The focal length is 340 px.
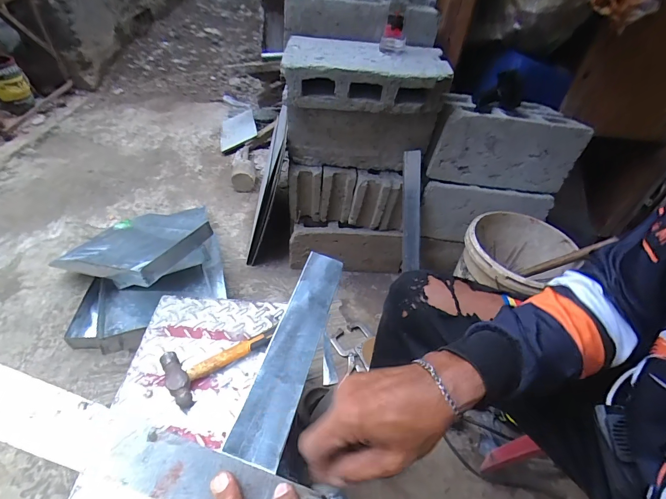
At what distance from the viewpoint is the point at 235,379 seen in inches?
23.43

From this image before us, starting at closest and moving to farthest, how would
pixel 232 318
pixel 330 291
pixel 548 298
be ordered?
pixel 548 298 → pixel 330 291 → pixel 232 318

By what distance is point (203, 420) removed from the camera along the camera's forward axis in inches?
21.22

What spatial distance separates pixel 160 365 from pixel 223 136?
5.039 ft

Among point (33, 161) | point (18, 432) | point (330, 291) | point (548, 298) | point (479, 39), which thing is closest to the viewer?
point (18, 432)

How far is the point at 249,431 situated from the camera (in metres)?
0.30

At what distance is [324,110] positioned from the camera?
33.75 inches

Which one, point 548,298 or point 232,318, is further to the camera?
point 232,318

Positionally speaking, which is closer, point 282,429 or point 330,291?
point 282,429

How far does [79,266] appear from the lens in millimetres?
936

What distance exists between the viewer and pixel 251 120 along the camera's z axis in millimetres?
1889

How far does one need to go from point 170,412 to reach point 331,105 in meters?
0.74

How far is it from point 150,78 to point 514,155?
232.7 cm

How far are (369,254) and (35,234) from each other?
1193mm

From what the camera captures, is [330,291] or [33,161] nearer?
[330,291]

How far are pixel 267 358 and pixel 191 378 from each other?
0.984 ft

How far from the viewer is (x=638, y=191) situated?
1326 mm

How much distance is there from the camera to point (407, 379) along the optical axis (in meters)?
0.28

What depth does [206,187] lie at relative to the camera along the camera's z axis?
1.54m

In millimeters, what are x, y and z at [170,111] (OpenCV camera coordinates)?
(-993, -843, 2055)

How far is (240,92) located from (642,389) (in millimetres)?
2561

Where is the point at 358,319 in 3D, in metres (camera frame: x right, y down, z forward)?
(0.085, 0.229, 1.094)

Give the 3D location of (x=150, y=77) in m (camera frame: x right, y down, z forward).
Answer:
(-1.213, -1.145, 2.238)
